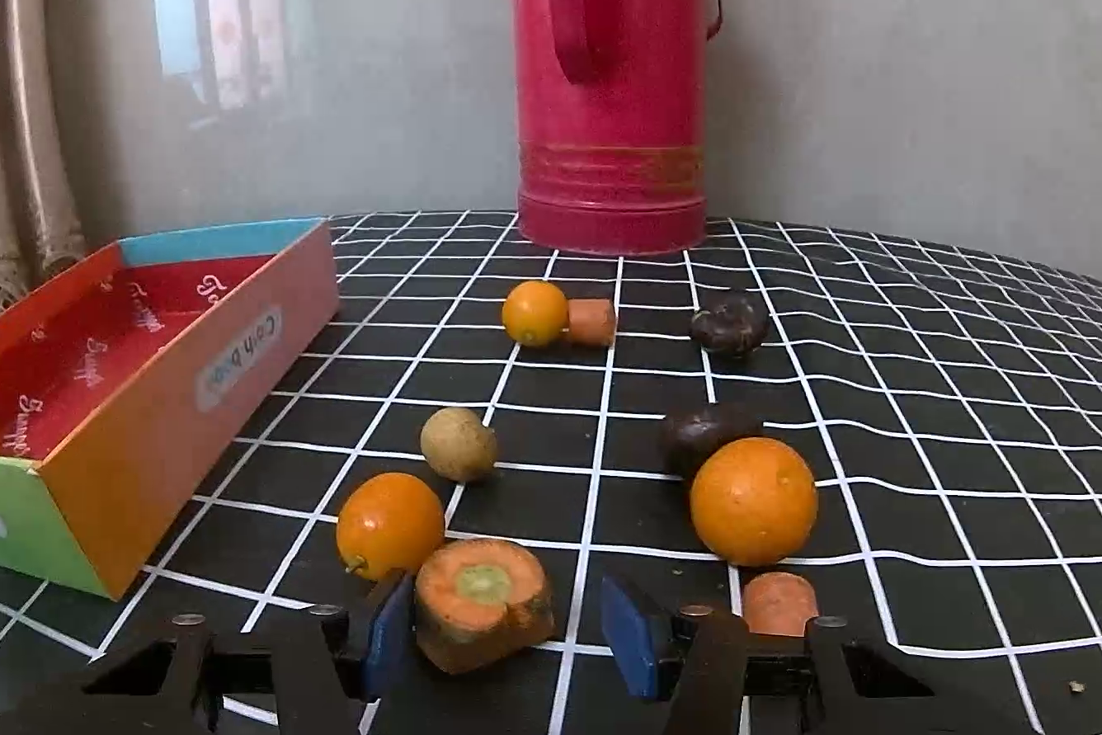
Operator: If I'm looking through this camera, how far away is the brown round fruit @ [458, 445] (cm)?
Robot: Maybe 20.8 cm.
Operator: Could you estimate how far the carrot chunk @ [485, 604] is from the camera (cm)?
Robot: Estimated at 14.5 cm.
Operator: How wide must the gripper open to fit around the brown round fruit @ [458, 445] (cm)?
Robot: roughly 2.8 cm
Operator: Who's closer to the camera, the colourful open box @ [180, 393] or the tall red thermos @ [613, 55]?
Robot: The colourful open box is the nearer one.
